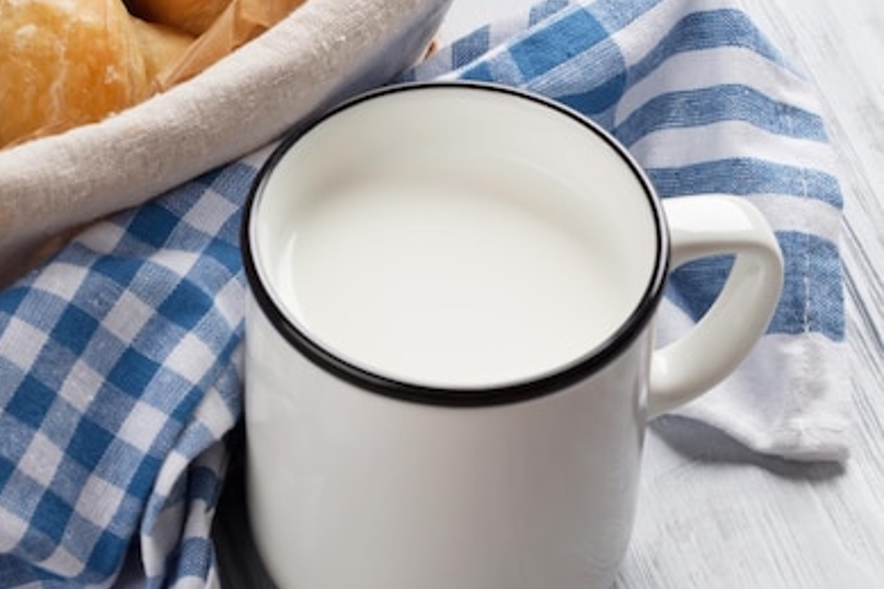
From the lens, the white enamel mug seen at (466, 360) is about 22.7 in away.
The black rim of mug seen at (478, 390) lies at roughly 22.1 in from the camera.
The estimated distance from the white milk seen at (457, 274) to the white enamel mug seen at (466, 360) is 0.9 in.
